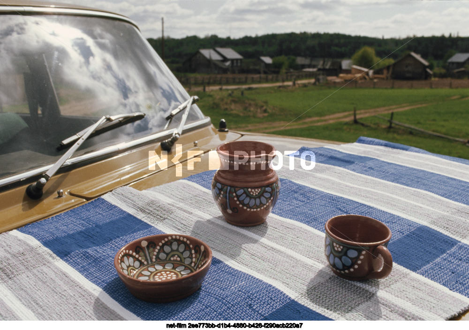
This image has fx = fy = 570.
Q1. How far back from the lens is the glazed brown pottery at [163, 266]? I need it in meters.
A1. 0.857

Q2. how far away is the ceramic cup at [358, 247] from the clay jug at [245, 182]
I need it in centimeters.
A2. 19.7

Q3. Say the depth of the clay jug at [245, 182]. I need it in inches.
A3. 35.2

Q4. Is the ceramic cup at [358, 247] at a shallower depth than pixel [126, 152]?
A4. yep

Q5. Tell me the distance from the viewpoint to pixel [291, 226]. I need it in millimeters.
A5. 909

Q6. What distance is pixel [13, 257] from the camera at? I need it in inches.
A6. 34.0

